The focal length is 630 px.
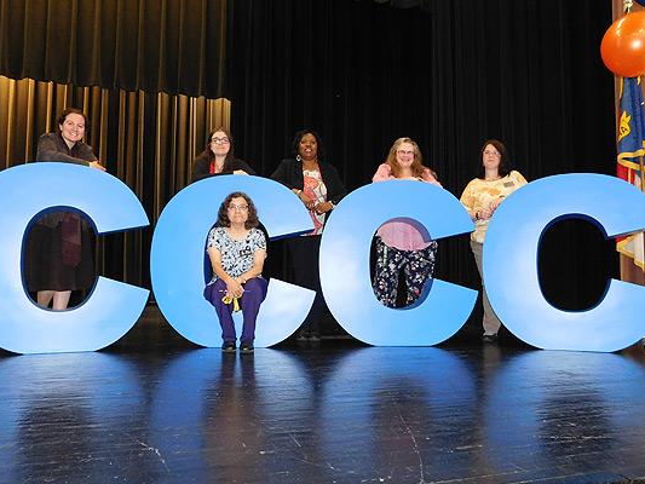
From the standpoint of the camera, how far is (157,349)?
3146mm

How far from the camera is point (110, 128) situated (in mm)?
6356

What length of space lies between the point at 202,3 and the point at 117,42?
975mm

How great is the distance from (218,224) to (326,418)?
5.29ft

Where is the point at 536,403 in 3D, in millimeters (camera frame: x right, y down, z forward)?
(639, 482, 1896)

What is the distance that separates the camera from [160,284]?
9.78 ft

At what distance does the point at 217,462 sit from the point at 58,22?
218 inches

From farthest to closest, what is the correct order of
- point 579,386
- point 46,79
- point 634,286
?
1. point 46,79
2. point 634,286
3. point 579,386

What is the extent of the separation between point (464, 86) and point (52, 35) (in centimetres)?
371

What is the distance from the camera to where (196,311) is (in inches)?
119

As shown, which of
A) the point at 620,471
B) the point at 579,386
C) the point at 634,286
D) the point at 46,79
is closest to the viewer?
the point at 620,471

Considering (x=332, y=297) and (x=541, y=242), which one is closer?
(x=332, y=297)

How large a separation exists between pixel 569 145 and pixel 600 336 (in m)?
1.89

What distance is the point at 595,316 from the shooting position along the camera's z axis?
3059 mm

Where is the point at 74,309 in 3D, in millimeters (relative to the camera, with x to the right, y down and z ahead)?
(-1115, 302, 2808)

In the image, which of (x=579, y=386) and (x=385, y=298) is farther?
(x=385, y=298)

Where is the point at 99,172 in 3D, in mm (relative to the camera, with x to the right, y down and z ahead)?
(-1032, -322, 2900)

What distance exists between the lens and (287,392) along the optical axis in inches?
79.5

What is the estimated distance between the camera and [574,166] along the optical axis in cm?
449

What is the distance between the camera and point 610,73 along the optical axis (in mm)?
4353

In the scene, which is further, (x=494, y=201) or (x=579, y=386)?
(x=494, y=201)

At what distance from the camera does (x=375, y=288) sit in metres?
3.56

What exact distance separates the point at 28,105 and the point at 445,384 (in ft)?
17.8
